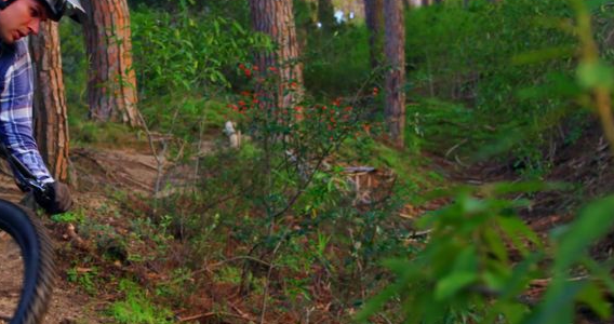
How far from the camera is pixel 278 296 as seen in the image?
7.63 metres

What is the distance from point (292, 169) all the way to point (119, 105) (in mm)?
4703

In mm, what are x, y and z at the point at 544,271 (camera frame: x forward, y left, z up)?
(1405, -320, -149)

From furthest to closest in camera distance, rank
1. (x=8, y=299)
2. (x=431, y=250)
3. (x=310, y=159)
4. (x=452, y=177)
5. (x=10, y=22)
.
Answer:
1. (x=452, y=177)
2. (x=310, y=159)
3. (x=8, y=299)
4. (x=10, y=22)
5. (x=431, y=250)

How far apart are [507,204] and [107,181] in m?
7.92

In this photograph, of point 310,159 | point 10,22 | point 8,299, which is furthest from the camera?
point 310,159

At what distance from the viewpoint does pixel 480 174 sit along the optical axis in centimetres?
1748

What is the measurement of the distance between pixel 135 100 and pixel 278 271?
403cm

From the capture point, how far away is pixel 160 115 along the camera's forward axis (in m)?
9.12

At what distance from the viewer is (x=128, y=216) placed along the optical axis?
8.00m

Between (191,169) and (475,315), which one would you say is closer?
(475,315)

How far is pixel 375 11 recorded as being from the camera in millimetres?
23288

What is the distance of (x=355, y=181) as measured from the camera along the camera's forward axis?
30.9 feet

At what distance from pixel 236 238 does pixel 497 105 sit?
9.23 metres

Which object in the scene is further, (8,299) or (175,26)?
(175,26)

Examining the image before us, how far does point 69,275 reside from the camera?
6899mm

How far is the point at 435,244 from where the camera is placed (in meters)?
1.31

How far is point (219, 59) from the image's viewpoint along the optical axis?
27.4 ft

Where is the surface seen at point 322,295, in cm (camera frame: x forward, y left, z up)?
(803, -12, -106)

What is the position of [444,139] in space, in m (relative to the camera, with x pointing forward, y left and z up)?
(19.88, -2.64, 0.42)

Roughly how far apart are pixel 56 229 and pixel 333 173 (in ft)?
6.87

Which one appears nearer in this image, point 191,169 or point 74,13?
point 74,13

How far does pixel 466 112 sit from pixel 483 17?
7.52ft
